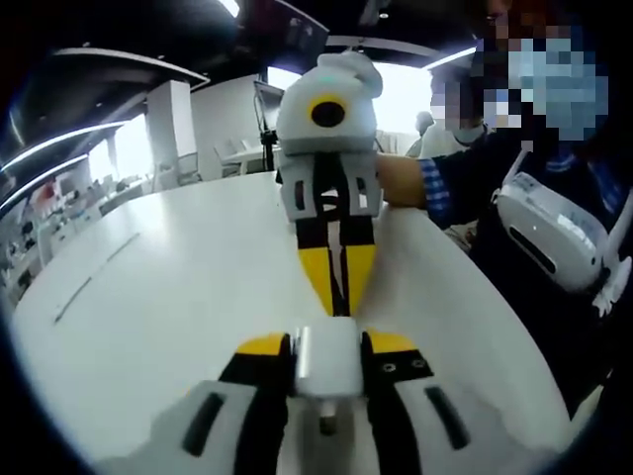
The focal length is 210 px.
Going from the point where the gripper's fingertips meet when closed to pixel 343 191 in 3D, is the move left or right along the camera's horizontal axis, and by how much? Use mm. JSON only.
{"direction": "right", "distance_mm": 20}

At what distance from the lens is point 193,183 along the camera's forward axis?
9.739 feet

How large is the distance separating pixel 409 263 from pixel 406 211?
0.482ft

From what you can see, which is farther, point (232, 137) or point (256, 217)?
point (232, 137)

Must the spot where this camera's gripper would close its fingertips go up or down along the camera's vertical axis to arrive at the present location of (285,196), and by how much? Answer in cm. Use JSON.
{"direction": "up", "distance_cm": 8.0}

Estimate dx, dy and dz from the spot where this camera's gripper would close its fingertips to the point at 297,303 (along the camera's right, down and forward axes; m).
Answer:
(-0.017, 0.004, 0.040)

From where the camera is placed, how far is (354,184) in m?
0.152

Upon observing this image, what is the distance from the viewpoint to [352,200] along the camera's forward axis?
148mm

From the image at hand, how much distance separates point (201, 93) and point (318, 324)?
5.469m

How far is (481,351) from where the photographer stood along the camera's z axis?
0.097 m

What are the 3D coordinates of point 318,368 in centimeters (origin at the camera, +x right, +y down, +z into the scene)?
(-0.1, 5.8, 7.8)

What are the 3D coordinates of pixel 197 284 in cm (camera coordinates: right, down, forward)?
(-13.0, 5.0, 18.7)

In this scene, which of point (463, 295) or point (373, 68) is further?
point (463, 295)

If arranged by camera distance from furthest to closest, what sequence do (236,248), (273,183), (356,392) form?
(273,183)
(236,248)
(356,392)

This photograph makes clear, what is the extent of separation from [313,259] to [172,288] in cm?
16.8

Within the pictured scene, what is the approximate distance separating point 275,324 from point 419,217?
0.260 meters

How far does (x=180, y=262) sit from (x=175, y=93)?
4.723 m

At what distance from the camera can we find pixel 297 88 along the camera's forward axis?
11.5cm

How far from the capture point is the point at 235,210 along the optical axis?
376mm

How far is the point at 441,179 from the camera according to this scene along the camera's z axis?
295 millimetres

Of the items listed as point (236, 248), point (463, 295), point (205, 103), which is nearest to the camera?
point (463, 295)

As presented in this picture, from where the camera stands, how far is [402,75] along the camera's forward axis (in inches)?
127.02

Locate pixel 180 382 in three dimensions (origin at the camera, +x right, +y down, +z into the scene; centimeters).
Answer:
(-9.6, 10.0, 9.1)

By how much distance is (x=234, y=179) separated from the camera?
2.214 ft

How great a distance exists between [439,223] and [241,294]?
310 millimetres

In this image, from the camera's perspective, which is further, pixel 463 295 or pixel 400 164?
pixel 400 164

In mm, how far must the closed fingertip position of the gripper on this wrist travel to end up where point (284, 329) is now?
34
